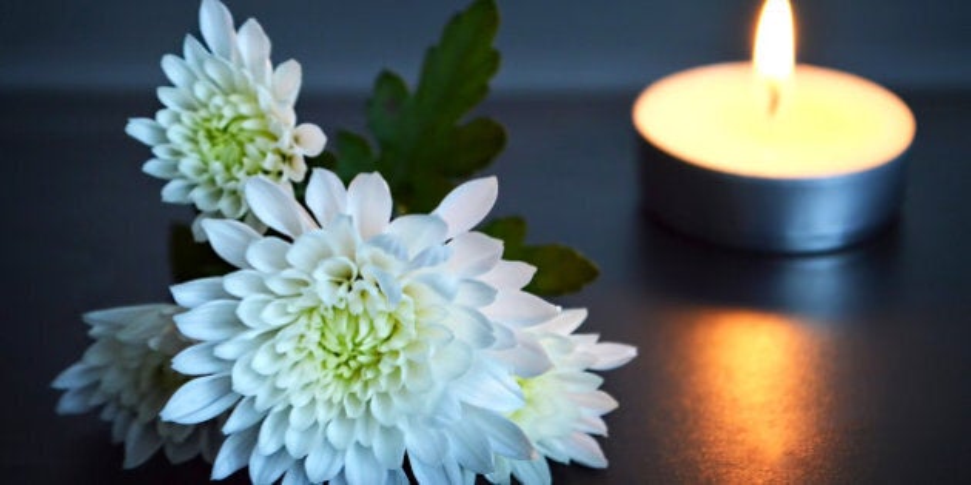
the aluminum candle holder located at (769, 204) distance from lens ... 0.330 metres.
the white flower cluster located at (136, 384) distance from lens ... 0.278 metres.
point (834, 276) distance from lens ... 0.334 metres.
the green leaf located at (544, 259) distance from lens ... 0.290 metres.
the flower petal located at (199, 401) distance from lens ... 0.257 metres.
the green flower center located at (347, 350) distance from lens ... 0.254 metres.
